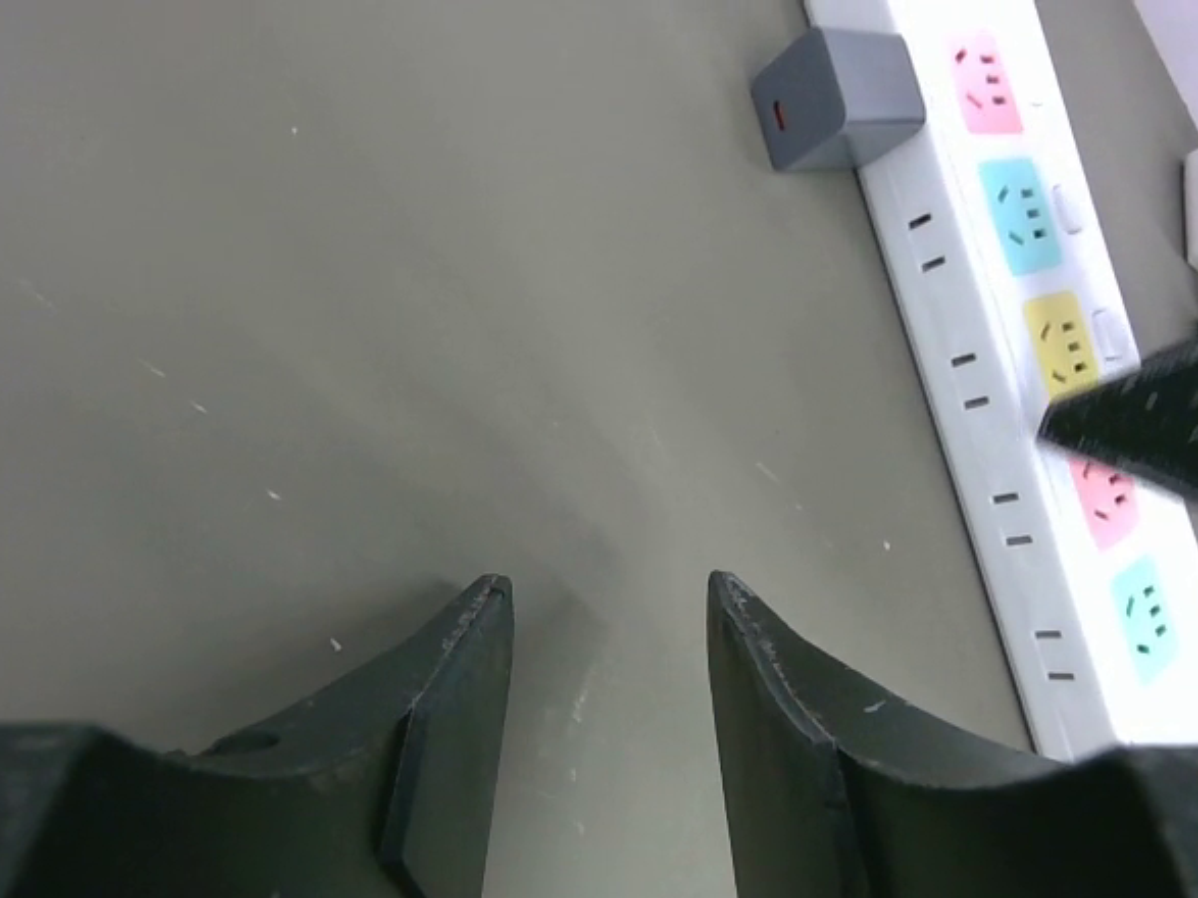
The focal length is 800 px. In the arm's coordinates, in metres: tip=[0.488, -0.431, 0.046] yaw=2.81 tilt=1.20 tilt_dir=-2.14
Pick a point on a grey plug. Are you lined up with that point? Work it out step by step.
Grey plug: pixel (833, 96)
Where the gripper would land if lowered vertically: (561, 603)
Error right in the picture ≈ 0.059 m
Error up in the picture ≈ 0.128 m
Picture right, in the arm's axes = (cos(yaw), sin(yaw)) = (cos(2.81), sin(2.81)) = (-0.946, 0.326)
Picture up, in the arm's axes = (-sin(yaw), cos(yaw)) = (-0.326, -0.946)
Move = error right × picture right + error up × picture up = 0.059 × (-0.946, 0.326) + 0.128 × (-0.326, -0.946) = (-0.098, -0.102) m
Target = tip + move = (0.488, -0.431) + (-0.098, -0.102) = (0.390, -0.533) m
Distance to move = √((-0.098)² + (-0.102)²) = 0.141 m
Lined up (within 0.02 m)? 0.141 ≥ 0.02, so no
